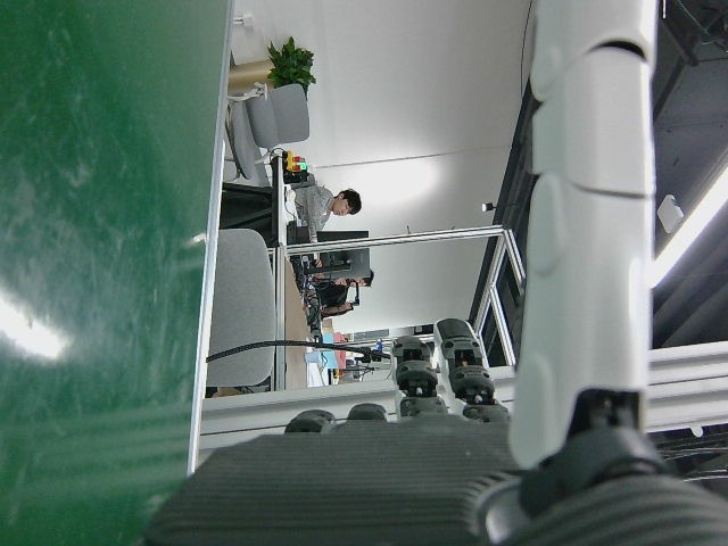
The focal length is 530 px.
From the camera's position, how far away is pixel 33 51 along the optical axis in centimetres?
17.0

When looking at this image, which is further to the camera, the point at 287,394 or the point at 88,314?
the point at 287,394

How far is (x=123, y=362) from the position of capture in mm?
216

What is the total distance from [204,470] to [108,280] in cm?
14.9

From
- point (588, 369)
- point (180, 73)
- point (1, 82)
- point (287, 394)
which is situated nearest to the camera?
point (588, 369)

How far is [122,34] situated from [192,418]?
19.8cm

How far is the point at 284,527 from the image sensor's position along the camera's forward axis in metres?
0.071

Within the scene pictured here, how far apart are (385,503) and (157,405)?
0.203 metres

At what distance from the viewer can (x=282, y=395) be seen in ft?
1.444

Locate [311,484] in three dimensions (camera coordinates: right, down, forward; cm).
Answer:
(-0.8, 3.1, 7.9)

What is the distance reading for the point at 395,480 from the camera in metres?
0.079

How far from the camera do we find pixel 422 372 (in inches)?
8.37

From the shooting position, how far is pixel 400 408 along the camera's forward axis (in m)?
0.206

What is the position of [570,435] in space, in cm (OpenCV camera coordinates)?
(2.5, 1.9, 6.5)

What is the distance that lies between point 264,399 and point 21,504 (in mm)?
298

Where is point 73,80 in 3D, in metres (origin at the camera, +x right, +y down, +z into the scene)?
(-0.108, -0.073, 0.195)

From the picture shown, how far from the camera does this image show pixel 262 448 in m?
0.088

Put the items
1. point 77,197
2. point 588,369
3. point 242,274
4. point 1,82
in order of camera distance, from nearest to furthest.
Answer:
1. point 588,369
2. point 1,82
3. point 77,197
4. point 242,274

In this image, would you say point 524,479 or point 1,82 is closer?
point 524,479

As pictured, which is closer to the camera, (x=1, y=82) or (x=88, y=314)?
(x=1, y=82)

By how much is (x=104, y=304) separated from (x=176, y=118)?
0.147m

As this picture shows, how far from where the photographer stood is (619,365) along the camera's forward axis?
64 millimetres

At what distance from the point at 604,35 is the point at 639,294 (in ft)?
0.120
